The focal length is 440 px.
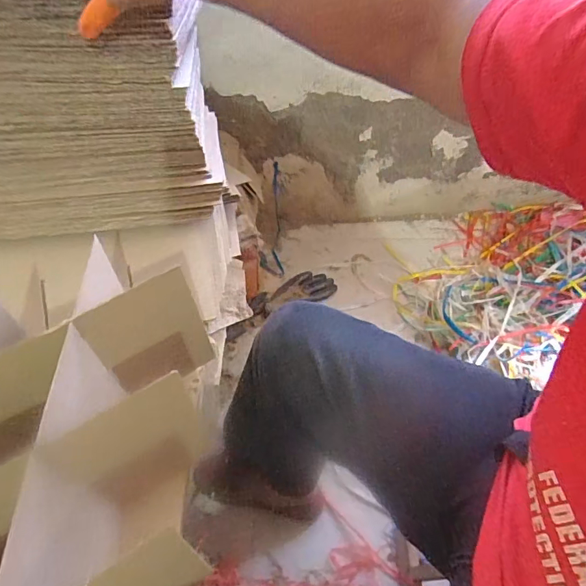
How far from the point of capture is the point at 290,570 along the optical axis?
2.490 ft

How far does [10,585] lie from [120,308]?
0.737 feet

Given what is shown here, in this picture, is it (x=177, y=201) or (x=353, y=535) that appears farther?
(x=353, y=535)

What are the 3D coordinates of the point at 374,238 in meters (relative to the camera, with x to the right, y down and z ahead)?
(0.230, -0.155, 1.235)

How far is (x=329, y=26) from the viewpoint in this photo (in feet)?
1.06

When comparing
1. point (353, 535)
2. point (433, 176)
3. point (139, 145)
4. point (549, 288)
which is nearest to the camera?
point (139, 145)

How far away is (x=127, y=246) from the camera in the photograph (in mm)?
626

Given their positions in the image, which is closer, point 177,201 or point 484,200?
point 177,201

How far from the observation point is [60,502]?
356 mm

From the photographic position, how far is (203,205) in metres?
0.62

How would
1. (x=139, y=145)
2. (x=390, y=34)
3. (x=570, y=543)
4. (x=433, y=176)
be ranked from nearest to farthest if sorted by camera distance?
(x=570, y=543)
(x=390, y=34)
(x=139, y=145)
(x=433, y=176)

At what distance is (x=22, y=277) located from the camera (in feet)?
2.00

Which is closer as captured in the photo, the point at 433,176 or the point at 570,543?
the point at 570,543

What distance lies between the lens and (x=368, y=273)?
3.765ft

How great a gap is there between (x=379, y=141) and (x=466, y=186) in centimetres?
31.8

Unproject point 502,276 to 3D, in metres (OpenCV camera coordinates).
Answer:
(0.528, -0.042, 1.101)

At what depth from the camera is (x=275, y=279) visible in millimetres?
1158

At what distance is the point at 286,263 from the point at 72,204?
2.168ft

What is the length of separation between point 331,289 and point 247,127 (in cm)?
44.3

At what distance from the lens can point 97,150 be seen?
56.3cm

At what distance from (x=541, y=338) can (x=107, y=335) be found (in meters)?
0.89

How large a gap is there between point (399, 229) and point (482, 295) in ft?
1.05

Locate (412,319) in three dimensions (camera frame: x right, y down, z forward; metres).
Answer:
(0.277, 0.063, 1.017)
